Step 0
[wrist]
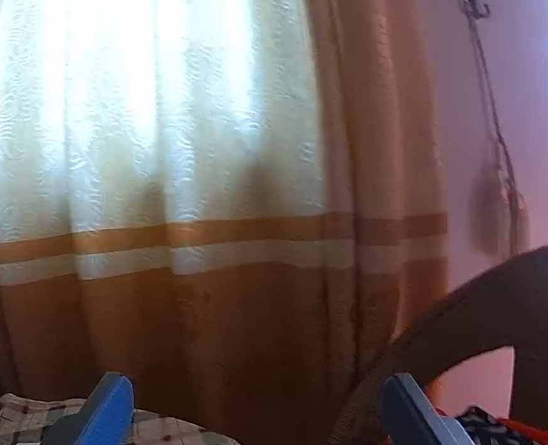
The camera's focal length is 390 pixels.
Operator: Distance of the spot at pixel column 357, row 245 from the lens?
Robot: Roughly 46.7 cm
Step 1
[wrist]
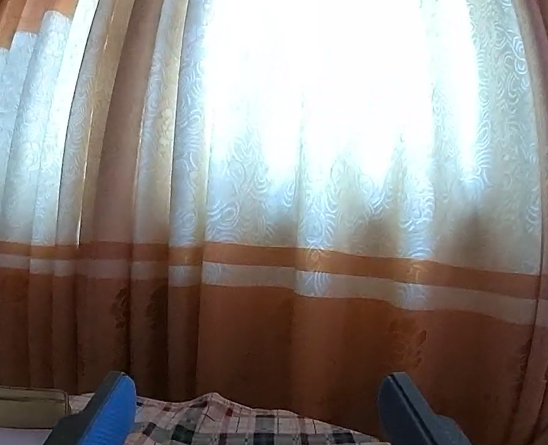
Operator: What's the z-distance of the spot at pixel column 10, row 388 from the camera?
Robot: Roughly 28.0 cm
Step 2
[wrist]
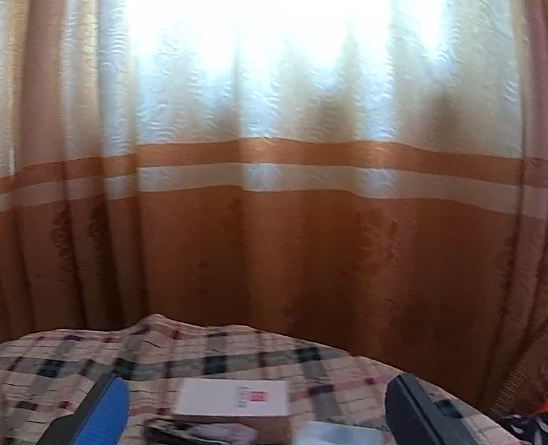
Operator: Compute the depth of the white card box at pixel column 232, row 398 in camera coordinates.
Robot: Roughly 24.0 cm
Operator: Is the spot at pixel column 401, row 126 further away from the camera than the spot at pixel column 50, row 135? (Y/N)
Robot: N
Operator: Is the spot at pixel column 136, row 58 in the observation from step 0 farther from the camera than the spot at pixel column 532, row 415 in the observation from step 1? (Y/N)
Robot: Y
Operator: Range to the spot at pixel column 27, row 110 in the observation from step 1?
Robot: Roughly 84.2 cm
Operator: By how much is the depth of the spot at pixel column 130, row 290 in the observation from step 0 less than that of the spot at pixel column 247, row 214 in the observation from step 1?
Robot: 9.0 cm
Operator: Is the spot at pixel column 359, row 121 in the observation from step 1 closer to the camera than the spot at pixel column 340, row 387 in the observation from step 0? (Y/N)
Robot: N
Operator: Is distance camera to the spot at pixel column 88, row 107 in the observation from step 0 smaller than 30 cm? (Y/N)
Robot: N
